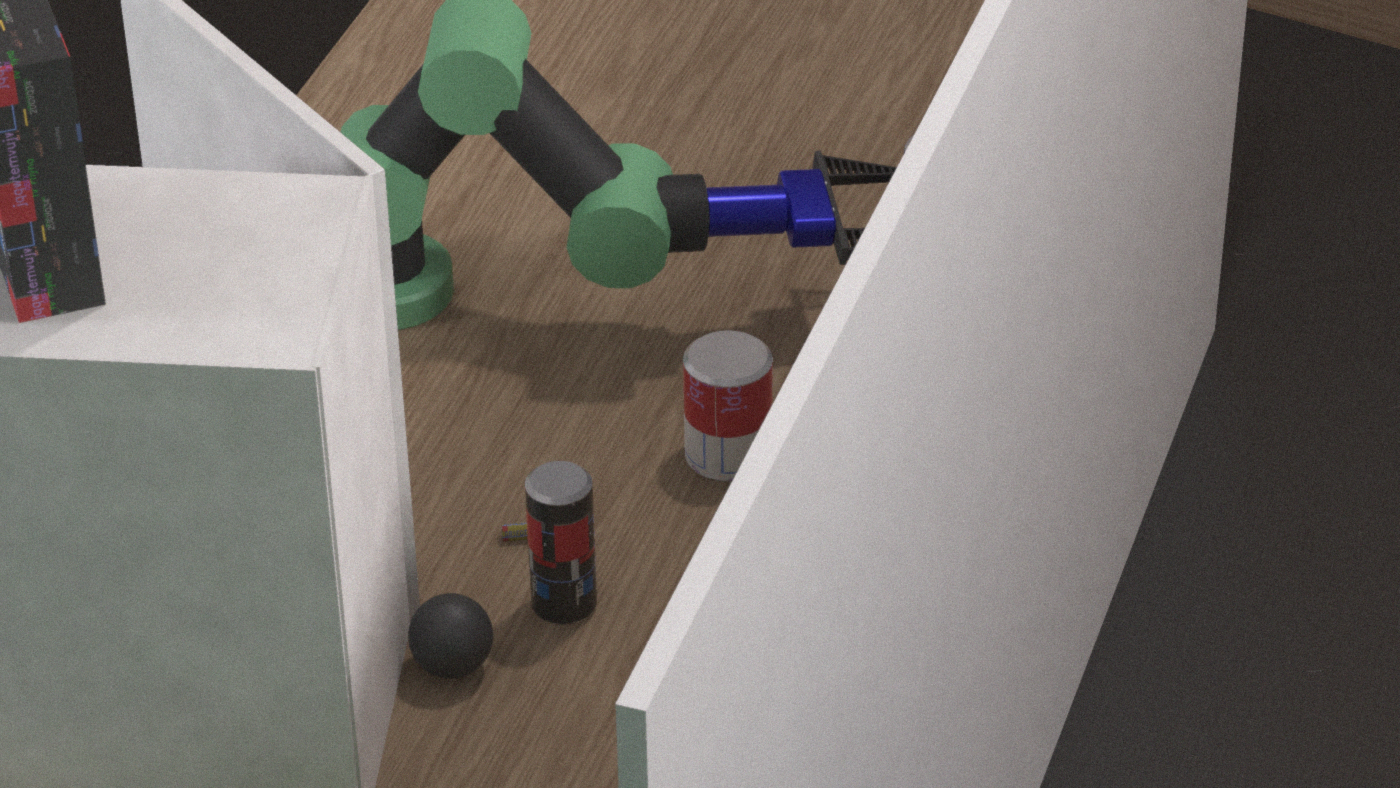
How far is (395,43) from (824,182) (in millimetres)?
622

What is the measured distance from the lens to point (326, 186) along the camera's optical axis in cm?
258.2

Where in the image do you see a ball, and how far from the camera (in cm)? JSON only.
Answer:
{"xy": [450, 635], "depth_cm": 277.9}

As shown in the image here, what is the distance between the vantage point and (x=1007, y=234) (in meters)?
3.022

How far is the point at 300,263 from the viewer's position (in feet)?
8.234

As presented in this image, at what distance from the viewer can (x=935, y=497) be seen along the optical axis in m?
2.950

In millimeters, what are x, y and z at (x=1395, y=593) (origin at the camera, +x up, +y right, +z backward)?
(-225, 784, -4032)

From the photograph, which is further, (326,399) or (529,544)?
(529,544)

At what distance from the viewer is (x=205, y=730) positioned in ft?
8.655

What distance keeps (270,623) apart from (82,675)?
0.157 m

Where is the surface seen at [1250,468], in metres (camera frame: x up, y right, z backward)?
(-0.088, 0.648, -4.206)

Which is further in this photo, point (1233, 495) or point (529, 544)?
point (1233, 495)

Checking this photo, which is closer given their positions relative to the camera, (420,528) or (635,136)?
(420,528)

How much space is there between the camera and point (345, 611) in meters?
2.562

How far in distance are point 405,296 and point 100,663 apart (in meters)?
0.645

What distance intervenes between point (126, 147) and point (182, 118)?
1.950m

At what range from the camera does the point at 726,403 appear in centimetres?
294.9

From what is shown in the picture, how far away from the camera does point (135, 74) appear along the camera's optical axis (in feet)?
9.453
